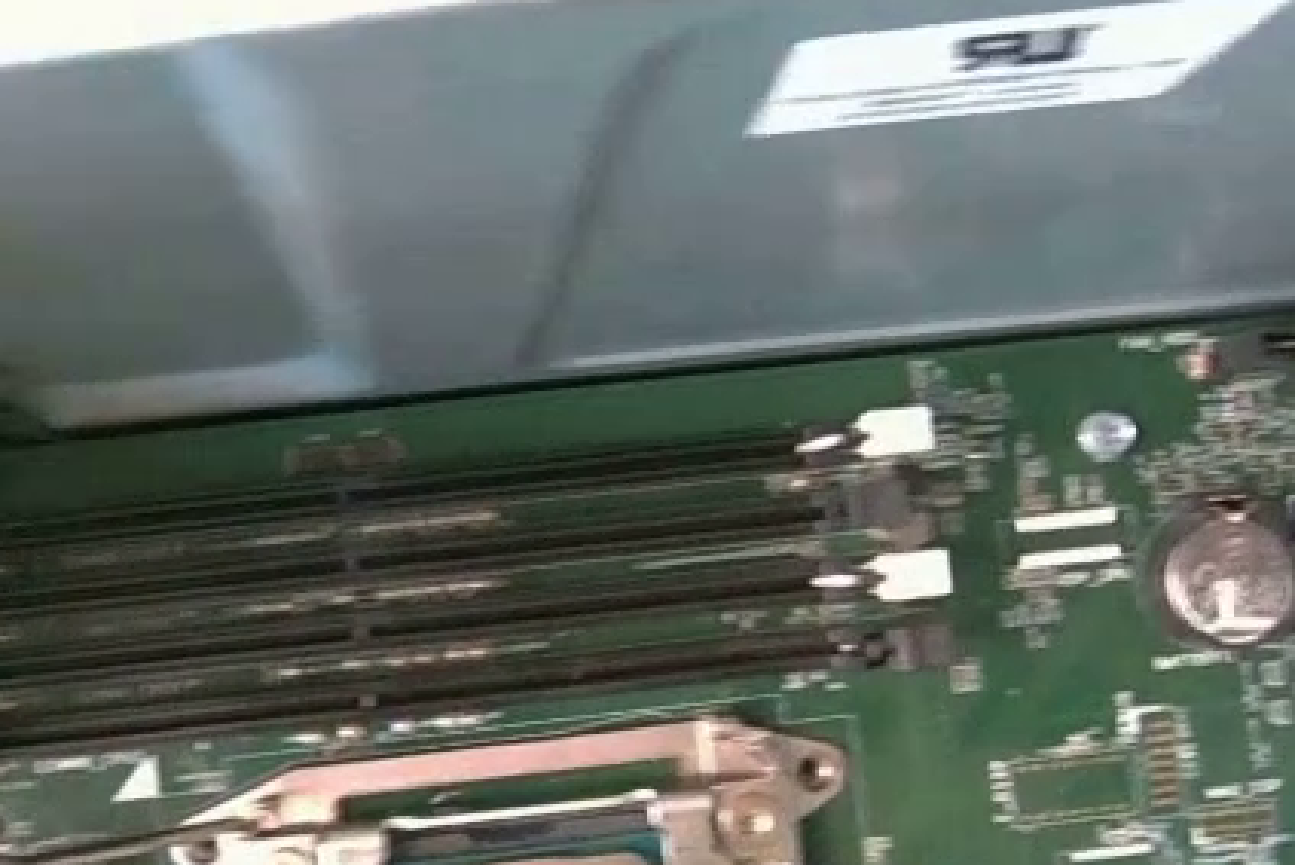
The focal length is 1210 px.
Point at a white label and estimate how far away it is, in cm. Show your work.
Pixel: (1082, 56)
Endpoints: (769, 88), (1234, 41)
Span in the image = √((1234 − 769)² + (88 − 41)²) = 467 px
True span ≈ 3.1 cm
Depth = focal length × true span ÷ span in the image = 1210 × 3.1 ÷ 467 = 8.0 cm
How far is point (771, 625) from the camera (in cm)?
18.3
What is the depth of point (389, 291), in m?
0.13
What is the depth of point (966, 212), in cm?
11.7
